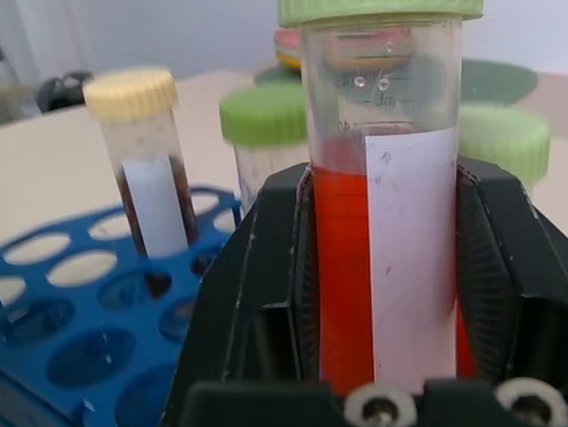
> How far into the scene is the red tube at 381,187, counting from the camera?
approximately 8.0 centimeters
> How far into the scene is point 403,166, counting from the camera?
approximately 7.8 centimeters
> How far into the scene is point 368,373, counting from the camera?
approximately 9.0 centimeters
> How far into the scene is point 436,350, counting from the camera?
approximately 8.8 centimeters
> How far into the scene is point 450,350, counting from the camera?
approximately 9.0 centimeters
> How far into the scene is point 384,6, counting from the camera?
approximately 7.0 centimeters
